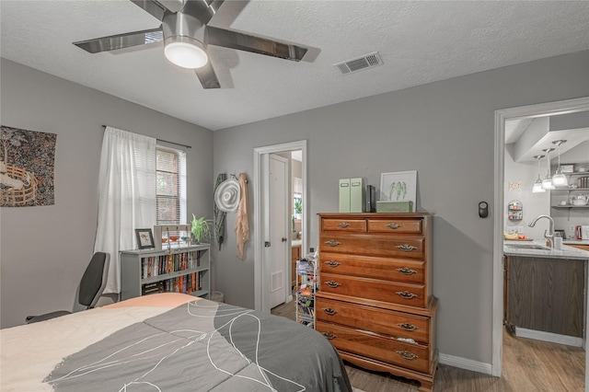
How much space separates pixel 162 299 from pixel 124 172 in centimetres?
173

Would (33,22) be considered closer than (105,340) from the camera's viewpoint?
No

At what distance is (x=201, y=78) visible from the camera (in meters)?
1.94

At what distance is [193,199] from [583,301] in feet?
15.3

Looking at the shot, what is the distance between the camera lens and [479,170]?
8.35 feet

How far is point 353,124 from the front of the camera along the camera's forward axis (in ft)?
10.5

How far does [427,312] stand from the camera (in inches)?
89.0

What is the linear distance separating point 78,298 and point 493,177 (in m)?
3.94

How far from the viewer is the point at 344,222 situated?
266 centimetres

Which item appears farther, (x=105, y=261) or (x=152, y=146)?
(x=152, y=146)

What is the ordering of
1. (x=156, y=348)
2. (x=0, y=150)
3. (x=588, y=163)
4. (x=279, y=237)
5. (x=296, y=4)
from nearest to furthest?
(x=156, y=348) < (x=296, y=4) < (x=0, y=150) < (x=279, y=237) < (x=588, y=163)

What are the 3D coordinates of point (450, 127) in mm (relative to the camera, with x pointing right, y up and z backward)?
(1484, 652, -2680)

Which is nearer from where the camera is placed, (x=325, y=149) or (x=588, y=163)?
(x=325, y=149)

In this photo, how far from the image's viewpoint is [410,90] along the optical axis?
9.41 ft

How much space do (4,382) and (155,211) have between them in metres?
2.54

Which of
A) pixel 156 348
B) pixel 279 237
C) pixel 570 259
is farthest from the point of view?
pixel 279 237

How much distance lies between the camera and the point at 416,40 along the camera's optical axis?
2078 millimetres

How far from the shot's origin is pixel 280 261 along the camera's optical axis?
4352 mm

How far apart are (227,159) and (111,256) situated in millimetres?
1927

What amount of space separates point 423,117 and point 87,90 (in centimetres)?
338

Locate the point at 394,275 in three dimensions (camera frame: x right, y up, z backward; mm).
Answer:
(854, -681, -2410)

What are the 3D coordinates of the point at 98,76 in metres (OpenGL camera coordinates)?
(-1.83, 1.11, -2.62)

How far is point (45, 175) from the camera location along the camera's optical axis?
8.26 feet
